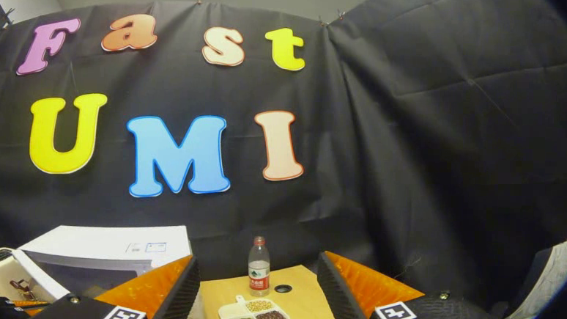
Taking depth into account, what's the distance between pixel 316,87 and pixel 152,54? Use a full sentence.
Pixel 152,54 lies at a distance from pixel 316,87 of about 0.710 metres.
Work out how far pixel 393,113 is from the camera's viewpoint. Use a full sentence.
Pixel 393,113 is at a depth of 0.881 metres.
Depth of pixel 152,54 from the viewer? Use a full sentence.
In camera coordinates, pixel 152,54 has a depth of 0.706 metres.
